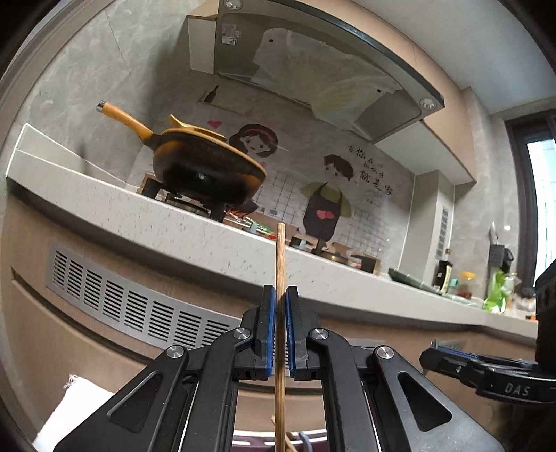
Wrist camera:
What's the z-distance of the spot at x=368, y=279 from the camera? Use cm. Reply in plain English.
Looking through the camera, the spot at x=368, y=279 is about 28.3cm away.
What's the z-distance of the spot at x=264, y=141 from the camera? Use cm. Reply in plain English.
Looking through the camera, the spot at x=264, y=141 is about 85.4cm away.
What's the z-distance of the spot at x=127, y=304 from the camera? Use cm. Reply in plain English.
Looking through the camera, the spot at x=127, y=304 is about 21.9cm away.
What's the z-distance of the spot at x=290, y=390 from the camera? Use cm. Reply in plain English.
Looking through the camera, the spot at x=290, y=390 is about 29.1cm away.
